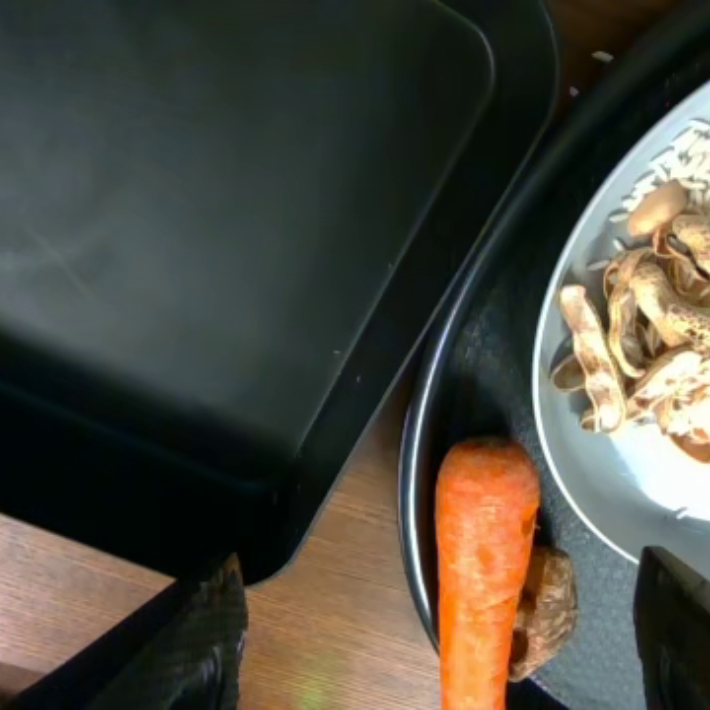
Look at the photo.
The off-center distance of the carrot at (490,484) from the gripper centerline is 1.4 centimetres right.
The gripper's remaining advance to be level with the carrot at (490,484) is 8.6 centimetres.
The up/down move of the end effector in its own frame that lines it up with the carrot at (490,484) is 4.8 centimetres down.
